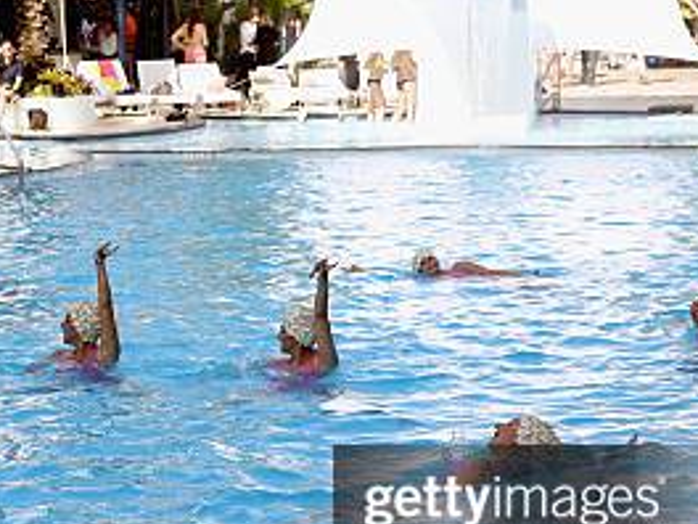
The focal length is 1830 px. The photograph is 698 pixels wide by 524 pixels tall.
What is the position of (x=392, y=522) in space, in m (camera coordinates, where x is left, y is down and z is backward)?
(-0.21, 1.23, -8.65)

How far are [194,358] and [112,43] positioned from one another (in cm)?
2777

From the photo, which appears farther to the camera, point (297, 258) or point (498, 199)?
point (498, 199)

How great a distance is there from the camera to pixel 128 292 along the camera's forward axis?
14.3 meters

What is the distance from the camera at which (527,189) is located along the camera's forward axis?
67.1 feet

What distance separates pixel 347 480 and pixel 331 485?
0.12m

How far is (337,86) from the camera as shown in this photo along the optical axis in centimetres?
3435

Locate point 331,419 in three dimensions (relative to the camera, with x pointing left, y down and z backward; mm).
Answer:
(95, 876, -10205)

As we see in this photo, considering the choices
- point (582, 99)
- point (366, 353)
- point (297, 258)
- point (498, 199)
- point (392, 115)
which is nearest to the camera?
point (366, 353)

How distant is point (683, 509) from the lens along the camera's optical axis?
8.48 meters

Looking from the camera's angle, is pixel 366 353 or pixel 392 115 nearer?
pixel 366 353

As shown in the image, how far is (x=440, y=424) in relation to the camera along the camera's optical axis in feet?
33.0

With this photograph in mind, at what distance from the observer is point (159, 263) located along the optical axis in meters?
15.7

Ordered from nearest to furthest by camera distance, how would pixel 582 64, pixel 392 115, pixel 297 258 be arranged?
pixel 297 258 → pixel 392 115 → pixel 582 64

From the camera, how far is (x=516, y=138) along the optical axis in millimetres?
26430

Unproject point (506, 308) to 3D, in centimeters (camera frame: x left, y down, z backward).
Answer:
(-112, 33, -1329)

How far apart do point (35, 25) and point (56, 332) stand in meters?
16.9

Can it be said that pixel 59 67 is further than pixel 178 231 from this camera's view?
Yes

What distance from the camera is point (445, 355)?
11835 mm

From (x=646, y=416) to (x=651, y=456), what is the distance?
0.70 m

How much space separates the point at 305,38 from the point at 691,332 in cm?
1839

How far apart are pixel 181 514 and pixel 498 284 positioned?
6197 millimetres

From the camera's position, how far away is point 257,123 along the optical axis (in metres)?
30.9
